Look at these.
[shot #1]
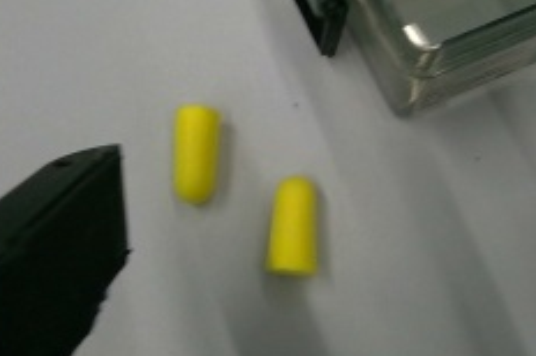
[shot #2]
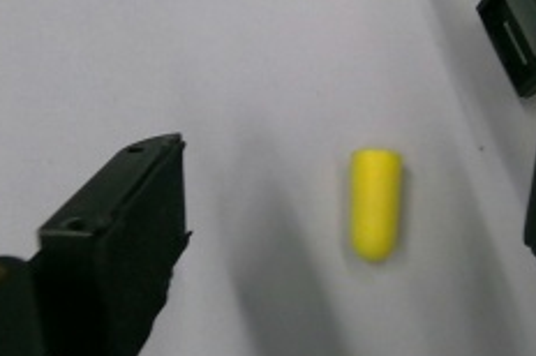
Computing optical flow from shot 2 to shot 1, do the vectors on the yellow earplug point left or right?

left

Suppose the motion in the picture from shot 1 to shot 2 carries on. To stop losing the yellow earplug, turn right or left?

right

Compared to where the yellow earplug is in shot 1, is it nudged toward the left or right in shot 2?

right

